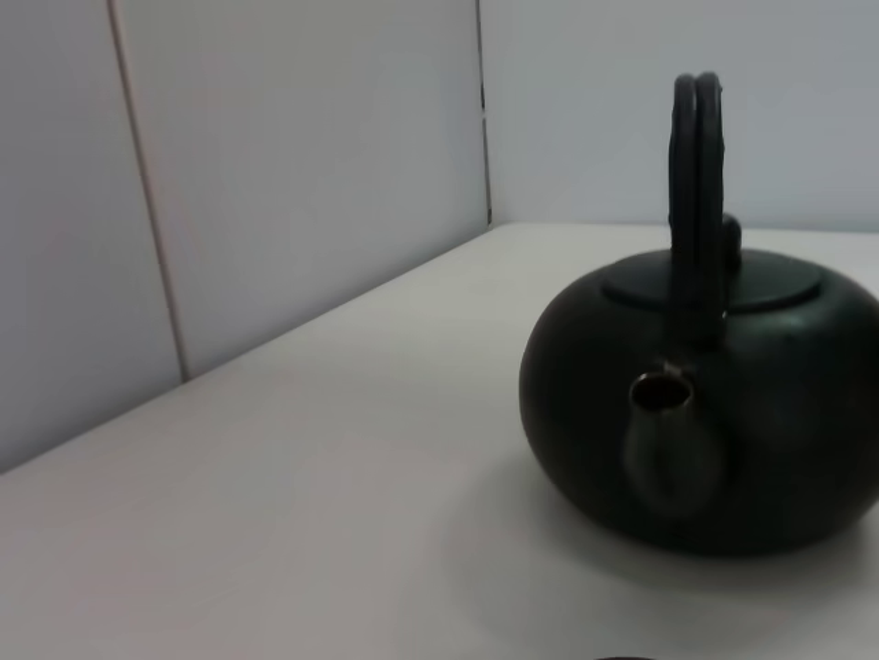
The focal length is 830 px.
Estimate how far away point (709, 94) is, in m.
0.260
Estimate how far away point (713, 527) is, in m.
0.263
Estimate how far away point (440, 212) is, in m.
0.731
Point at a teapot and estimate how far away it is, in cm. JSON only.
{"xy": [714, 426], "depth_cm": 24.8}
